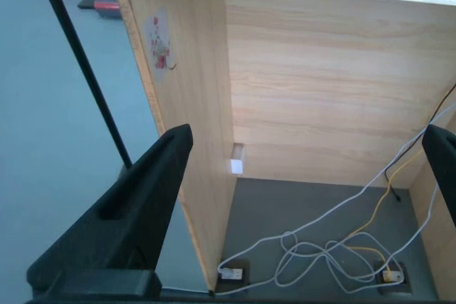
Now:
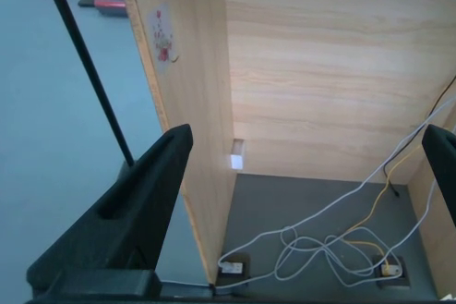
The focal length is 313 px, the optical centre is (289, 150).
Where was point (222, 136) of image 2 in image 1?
[222, 140]
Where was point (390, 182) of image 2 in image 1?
[392, 186]
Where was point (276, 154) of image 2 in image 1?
[276, 158]
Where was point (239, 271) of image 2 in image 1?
[239, 277]
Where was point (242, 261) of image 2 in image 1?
[242, 266]
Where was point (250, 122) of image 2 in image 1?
[250, 126]
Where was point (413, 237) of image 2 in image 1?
[414, 243]
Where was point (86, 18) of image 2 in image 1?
[85, 20]
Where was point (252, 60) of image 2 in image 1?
[252, 64]
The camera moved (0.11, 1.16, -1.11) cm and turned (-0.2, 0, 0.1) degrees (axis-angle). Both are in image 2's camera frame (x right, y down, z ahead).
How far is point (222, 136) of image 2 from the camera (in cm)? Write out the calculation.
Match in image 1: (222, 140)
Lens distortion: small
Without the rotation = (222, 140) rotated by (0.2, 0, -0.1) degrees = (222, 139)
Disparity in y = 139 - 136 = 3 px, too small to triangulate
Depth by eye ≈ 91.6 cm
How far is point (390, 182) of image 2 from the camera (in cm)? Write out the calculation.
Match in image 1: (392, 186)
Lens distortion: small
Without the rotation = (392, 186) rotated by (0.2, 0, -0.1) degrees = (392, 185)
Disparity in y = 185 - 182 = 3 px, too small to triangulate
Depth by eye ≈ 129.2 cm
